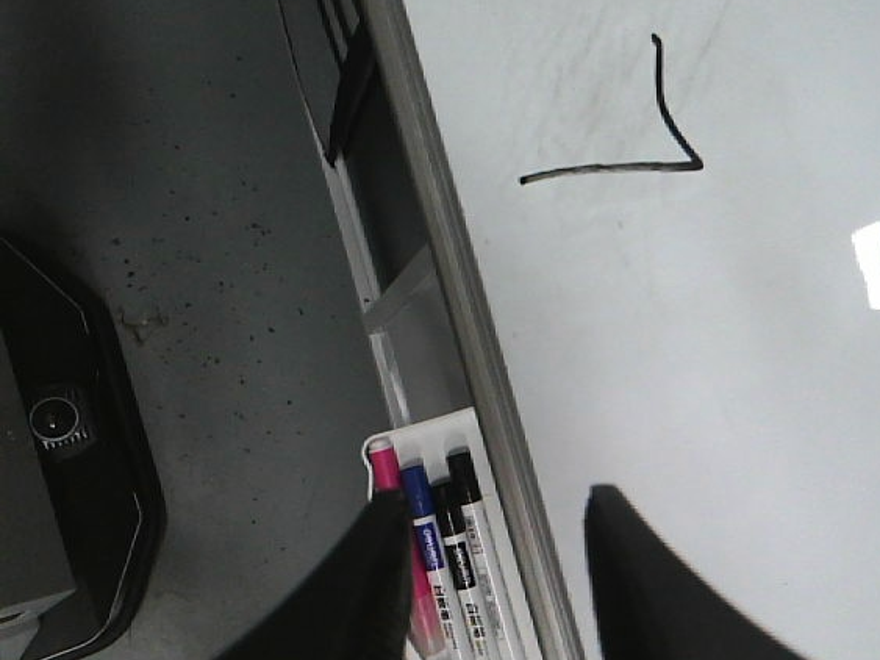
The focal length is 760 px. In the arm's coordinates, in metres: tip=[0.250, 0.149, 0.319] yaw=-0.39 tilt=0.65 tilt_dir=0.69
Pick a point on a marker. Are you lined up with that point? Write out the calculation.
Marker: at (460, 460)
Going straight down, the gripper lands at: (252, 507)
Offset right in the picture ≈ 0.099 m
Offset up in the picture ≈ 0.029 m
Picture right, in the arm's axes = (cos(yaw), sin(yaw)) = (cos(-0.39), sin(-0.39)) = (0.925, -0.380)
Picture up, in the arm's axes = (-sin(yaw), cos(yaw)) = (0.380, 0.925)
Move = offset right × picture right + offset up × picture up = 0.099 × (0.925, -0.380) + 0.029 × (0.380, 0.925) = (0.103, -0.011) m
Goal = tip + move = (0.250, 0.149) + (0.103, -0.011) = (0.353, 0.138) m
Length of the move = √(0.103² + (-0.011)²) = 0.104 m
Lined up (within 0.02 m)? 0.104 ≥ 0.02, so no
